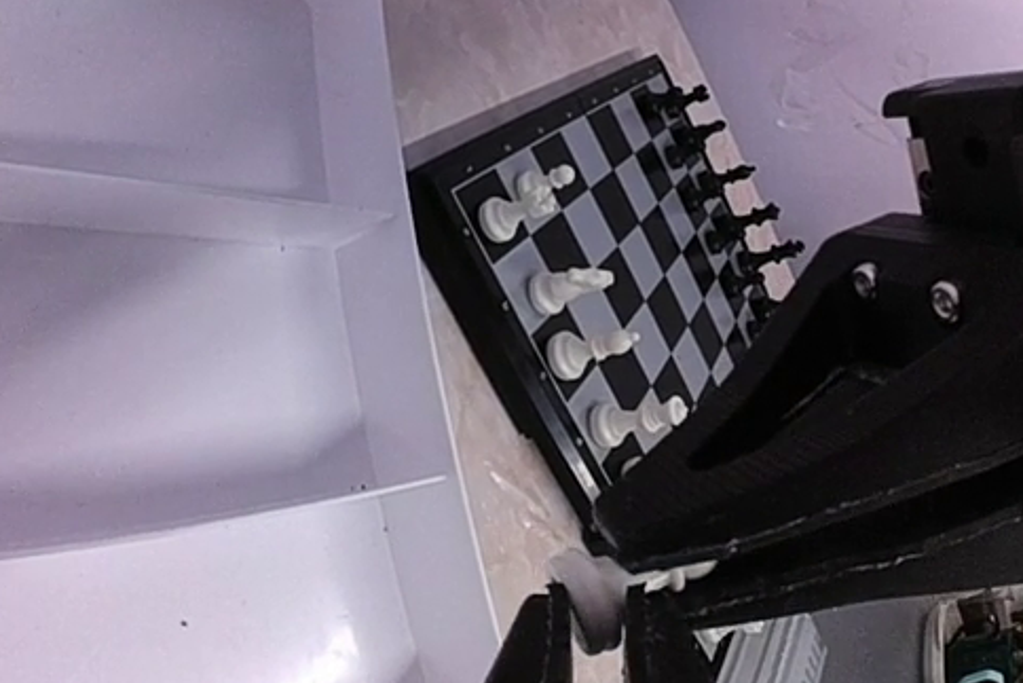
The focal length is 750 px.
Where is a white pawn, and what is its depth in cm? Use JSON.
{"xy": [550, 290], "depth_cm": 29.3}
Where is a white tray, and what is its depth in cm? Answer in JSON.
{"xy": [193, 536], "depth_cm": 16.6}
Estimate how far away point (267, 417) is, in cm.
19.9
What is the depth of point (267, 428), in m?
0.20
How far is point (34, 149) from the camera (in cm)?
15.8
